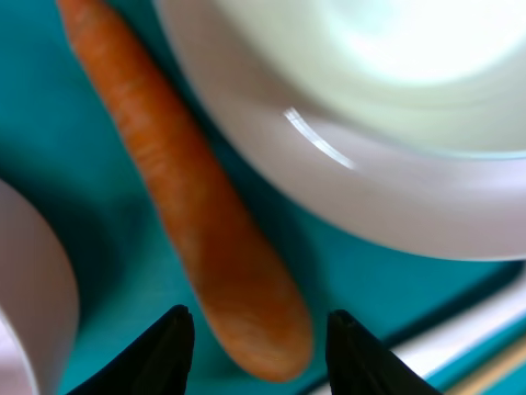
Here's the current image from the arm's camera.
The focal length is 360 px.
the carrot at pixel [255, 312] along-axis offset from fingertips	6mm
